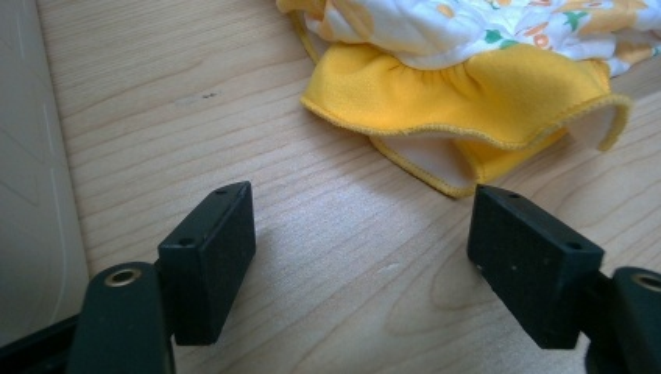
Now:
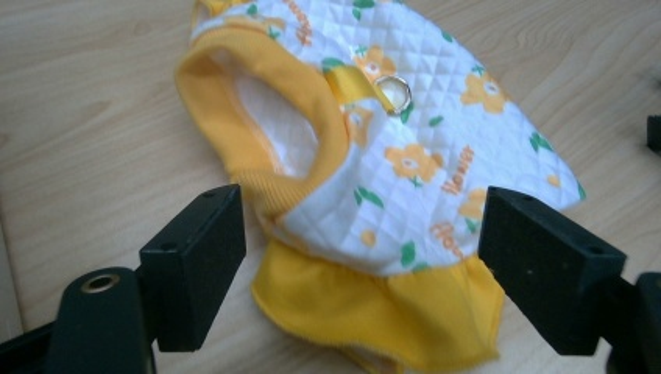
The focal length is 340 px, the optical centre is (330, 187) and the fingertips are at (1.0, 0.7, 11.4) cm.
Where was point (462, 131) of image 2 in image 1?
out of view
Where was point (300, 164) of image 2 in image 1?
out of view
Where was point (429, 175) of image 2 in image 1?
[508, 0]
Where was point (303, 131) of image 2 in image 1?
out of view
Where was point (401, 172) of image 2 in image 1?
out of view
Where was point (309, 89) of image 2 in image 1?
out of view
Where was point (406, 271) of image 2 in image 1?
[492, 48]
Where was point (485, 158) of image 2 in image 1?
out of view
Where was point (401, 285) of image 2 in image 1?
[487, 60]
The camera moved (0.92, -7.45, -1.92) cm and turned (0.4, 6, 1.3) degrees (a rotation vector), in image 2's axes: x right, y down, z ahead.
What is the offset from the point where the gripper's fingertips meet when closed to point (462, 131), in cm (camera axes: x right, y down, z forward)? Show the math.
Same point in image 1: out of view, so can't triangulate
Depth by eye ≈ 17.4 cm
Right of the camera = (x - centre x) × depth / focal length = (462 - 330) × 17.4 / 340 = 6.8 cm
Down from the camera = (y - centre y) × depth / focal length = (131 - 187) × 17.4 / 340 = -2.9 cm
Offset = (right, down, depth) - fingertips = (6.8, -2.9, 17.4) - (1.0, 0.7, 11.4) = (5.8, -3.6, 6.0) cm
If I closed now, would that point be between the fingertips? no
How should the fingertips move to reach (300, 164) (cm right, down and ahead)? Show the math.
Same point in image 1: out of view, so can't triangulate
Depth by eye ≈ 16.4 cm
Right of the camera = (x - centre x) × depth / focal length = (300 - 330) × 16.4 / 340 = -1.4 cm
Down from the camera = (y - centre y) × depth / focal length = (164 - 187) × 16.4 / 340 = -1.1 cm
Offset = (right, down, depth) - fingertips = (-1.4, -1.1, 16.4) - (1.0, 0.7, 11.4) = (-2.4, -1.8, 5.0) cm
If I closed now, would that point be between the fingertips? no
